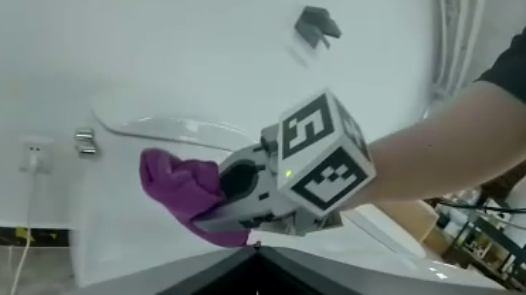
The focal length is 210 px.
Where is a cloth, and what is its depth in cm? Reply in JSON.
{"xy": [186, 186], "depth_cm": 20.0}
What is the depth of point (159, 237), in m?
0.35
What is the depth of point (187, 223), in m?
0.23
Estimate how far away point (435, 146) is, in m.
0.17
